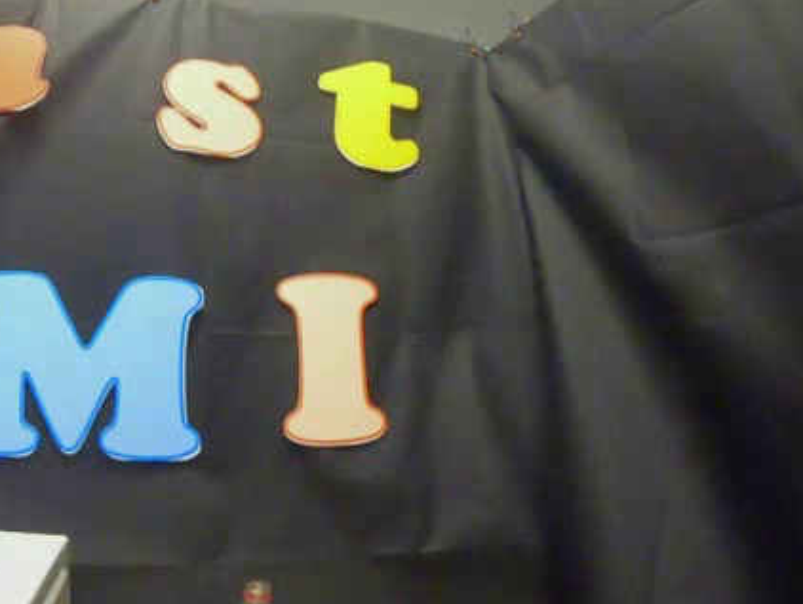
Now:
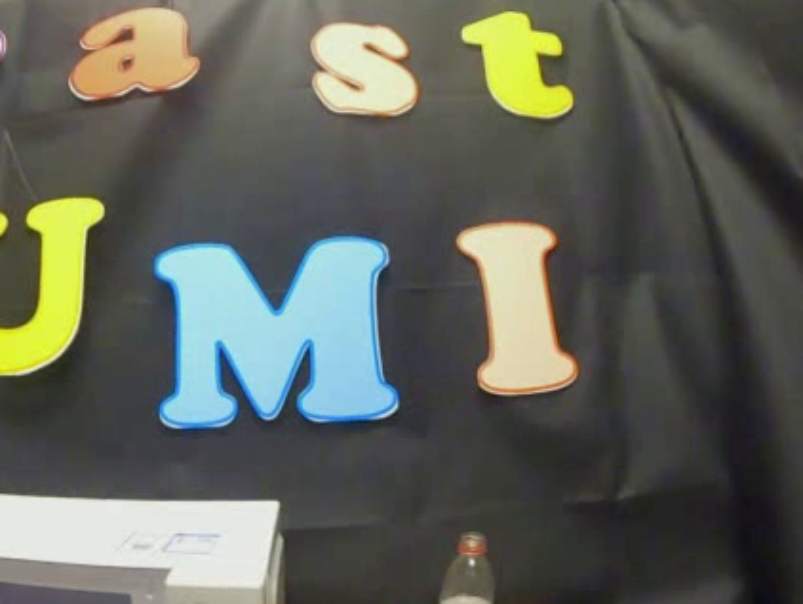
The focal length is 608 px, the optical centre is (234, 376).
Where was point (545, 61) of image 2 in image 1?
[397, 114]
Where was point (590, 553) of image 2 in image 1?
[393, 603]
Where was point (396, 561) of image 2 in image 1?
[186, 602]
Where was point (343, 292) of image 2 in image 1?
[154, 332]
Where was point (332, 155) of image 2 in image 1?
[164, 192]
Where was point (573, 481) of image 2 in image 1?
[375, 531]
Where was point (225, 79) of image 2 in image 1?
[72, 105]
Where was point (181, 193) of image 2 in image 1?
[8, 218]
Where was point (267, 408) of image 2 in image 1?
[68, 442]
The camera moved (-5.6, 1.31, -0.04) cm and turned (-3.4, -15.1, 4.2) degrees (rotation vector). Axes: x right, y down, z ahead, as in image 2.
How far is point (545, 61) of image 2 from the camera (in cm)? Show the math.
Match in image 1: (397, 114)
Lens distortion: too large to triangulate
Estimated depth ~ 90.3 cm
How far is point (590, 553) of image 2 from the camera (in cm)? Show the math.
Match in image 1: (393, 603)
Lens distortion: too large to triangulate
Estimated depth ~ 80.0 cm
